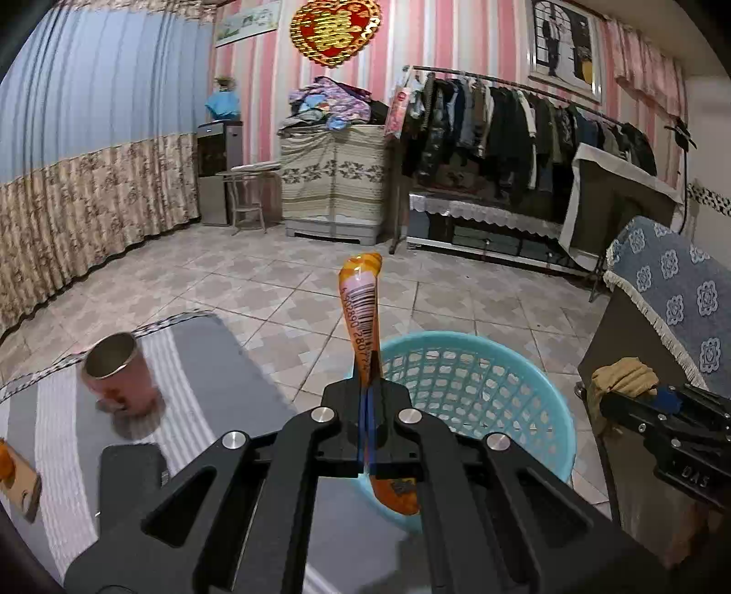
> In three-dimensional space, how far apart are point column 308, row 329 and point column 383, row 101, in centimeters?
188.9
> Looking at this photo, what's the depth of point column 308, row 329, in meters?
1.143
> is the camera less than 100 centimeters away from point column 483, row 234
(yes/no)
no
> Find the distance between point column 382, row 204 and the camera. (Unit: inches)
76.1
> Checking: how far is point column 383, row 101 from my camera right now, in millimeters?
1908
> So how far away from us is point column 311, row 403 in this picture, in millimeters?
813
